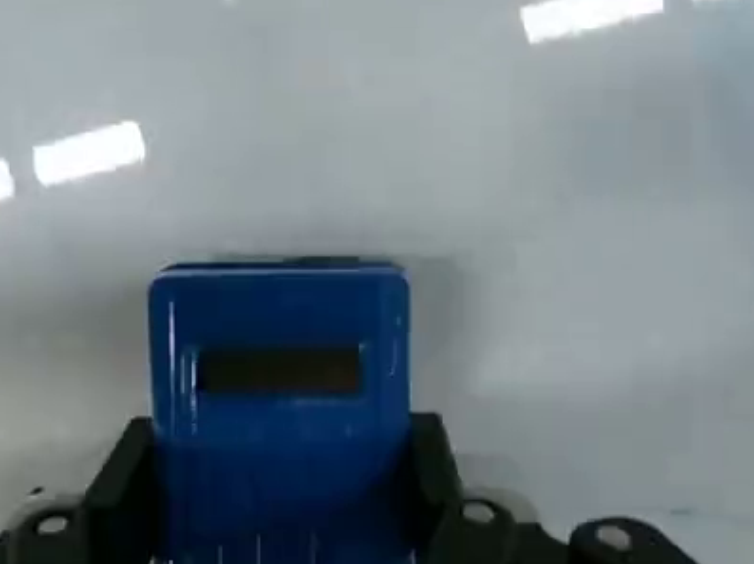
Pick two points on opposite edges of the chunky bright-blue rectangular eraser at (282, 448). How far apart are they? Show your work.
Actual size ≈ 4.4 cm
Edges: (159, 450), (402, 447)
Apparent size = √((402 − 159)² + (450 − 447)²) = 243 px
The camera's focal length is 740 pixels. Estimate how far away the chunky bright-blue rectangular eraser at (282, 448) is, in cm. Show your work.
Distance from the camera = focal length × actual size ÷ apparent size = 740 × 4.4 ÷ 243 = 13.4 cm
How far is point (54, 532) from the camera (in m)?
0.104
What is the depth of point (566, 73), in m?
0.162
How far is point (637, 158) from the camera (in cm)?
16.1
